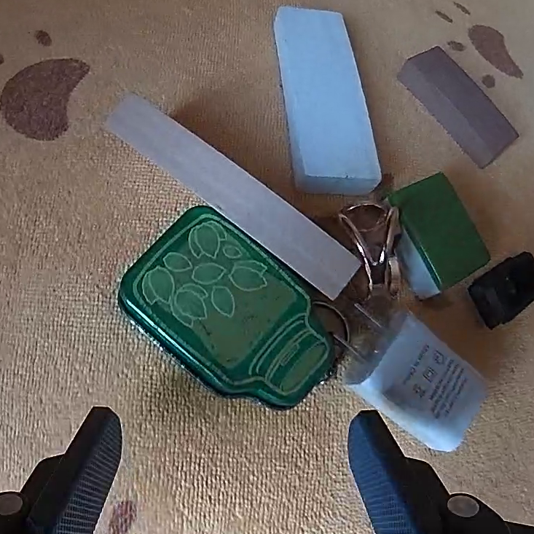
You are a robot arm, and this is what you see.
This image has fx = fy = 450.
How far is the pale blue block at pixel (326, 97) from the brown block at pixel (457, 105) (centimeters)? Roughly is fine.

It comes to 7 cm.

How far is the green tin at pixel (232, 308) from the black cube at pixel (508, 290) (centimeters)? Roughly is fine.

It comes to 10 cm.

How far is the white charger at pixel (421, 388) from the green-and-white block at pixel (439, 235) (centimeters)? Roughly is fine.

It comes to 5 cm.

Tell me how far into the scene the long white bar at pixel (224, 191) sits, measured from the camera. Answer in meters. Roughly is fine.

Roughly 0.13 m.

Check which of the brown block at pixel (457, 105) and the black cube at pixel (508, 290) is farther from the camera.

The brown block, I'd say.

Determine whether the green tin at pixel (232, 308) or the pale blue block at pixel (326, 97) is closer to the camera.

The green tin is closest.

